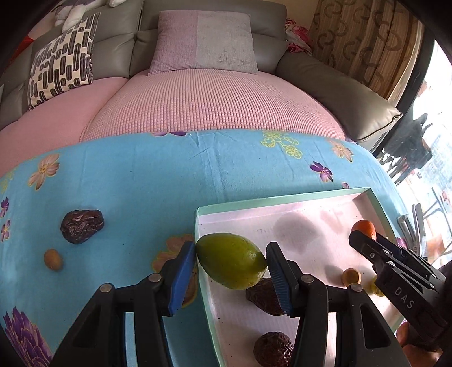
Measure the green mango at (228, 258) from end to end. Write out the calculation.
Real span ~ 5.1 cm
Opposite edges: (196, 241), (262, 277)
Span in the image = sqrt((262 - 196)**2 + (277 - 241)**2) = 75 px
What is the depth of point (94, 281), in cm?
12.0
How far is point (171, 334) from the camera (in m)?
0.112
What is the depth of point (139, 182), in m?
0.194
